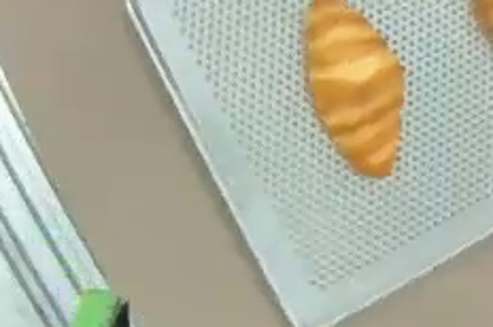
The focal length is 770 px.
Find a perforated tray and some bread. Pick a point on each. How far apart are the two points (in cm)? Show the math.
Perforated tray: pixel (491, 143), depth ≈ 63.1 cm
Bread: pixel (355, 75), depth ≈ 55.9 cm
Difference across the image ≈ 12.6 cm
Depth difference = 63.1 − 55.9 = 7.2 cm
Distance = √(difference across the image² + depth difference²) = √(12.6² + 7.2²) = 14.5 cm
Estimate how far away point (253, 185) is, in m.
0.59
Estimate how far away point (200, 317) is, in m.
0.58
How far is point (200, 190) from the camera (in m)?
0.58
